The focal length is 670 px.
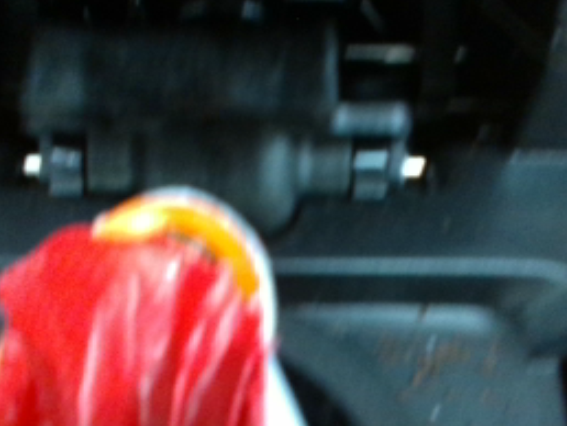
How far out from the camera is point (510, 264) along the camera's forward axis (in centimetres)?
8.9

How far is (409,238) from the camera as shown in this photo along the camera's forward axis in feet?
0.299

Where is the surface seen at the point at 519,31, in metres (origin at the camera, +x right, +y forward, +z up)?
(0.031, 0.089, 0.024)

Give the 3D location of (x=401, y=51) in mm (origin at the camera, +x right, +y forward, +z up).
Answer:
(19, 107, 26)

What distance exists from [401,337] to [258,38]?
1.84 inches

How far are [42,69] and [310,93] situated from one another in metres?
0.027

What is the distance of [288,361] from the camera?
84mm

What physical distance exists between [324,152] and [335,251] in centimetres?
1.4

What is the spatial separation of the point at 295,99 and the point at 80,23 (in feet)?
0.077

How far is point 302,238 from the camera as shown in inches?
3.59

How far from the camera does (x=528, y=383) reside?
0.090 metres

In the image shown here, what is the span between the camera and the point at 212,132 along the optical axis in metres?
0.088

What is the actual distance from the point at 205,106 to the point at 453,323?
0.049 meters

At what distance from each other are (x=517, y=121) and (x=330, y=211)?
0.095 ft

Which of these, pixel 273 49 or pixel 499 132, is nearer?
pixel 273 49

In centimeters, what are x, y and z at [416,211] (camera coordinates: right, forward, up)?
(1.8, 9.3, 0.0)

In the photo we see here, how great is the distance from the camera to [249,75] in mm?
67

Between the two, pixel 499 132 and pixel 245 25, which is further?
pixel 499 132

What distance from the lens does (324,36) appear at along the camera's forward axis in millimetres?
67

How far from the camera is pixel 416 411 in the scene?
88 mm

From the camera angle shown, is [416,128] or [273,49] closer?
[273,49]
